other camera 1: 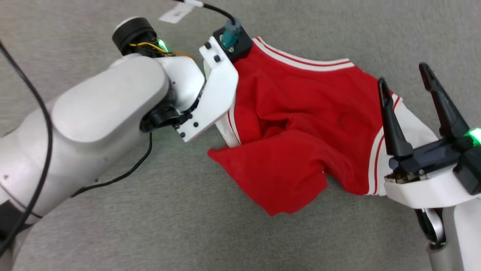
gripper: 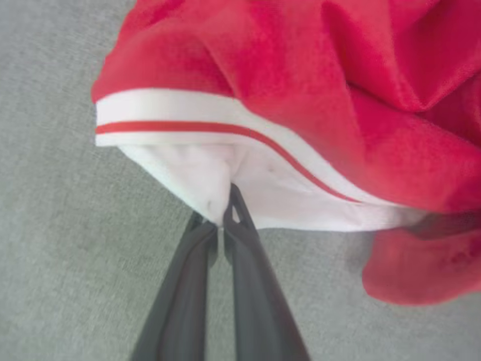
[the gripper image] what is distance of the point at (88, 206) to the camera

approx. 13.0 centimetres

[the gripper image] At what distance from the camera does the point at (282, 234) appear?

approx. 13.1 centimetres

